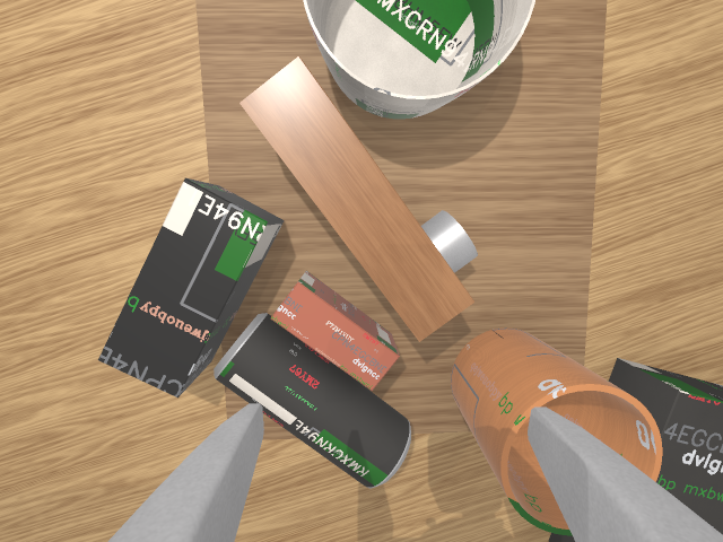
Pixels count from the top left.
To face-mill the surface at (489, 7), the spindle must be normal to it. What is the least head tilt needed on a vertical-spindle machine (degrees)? approximately 83°
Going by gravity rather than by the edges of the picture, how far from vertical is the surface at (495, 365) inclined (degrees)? approximately 1°
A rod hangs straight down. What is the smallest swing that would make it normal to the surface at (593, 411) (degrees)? approximately 89°
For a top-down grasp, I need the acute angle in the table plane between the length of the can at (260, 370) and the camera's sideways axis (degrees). approximately 39°
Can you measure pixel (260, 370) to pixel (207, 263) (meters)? approximately 0.07 meters
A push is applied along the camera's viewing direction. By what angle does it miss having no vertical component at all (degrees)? approximately 82°
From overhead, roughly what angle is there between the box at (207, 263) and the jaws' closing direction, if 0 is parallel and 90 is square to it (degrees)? approximately 62°
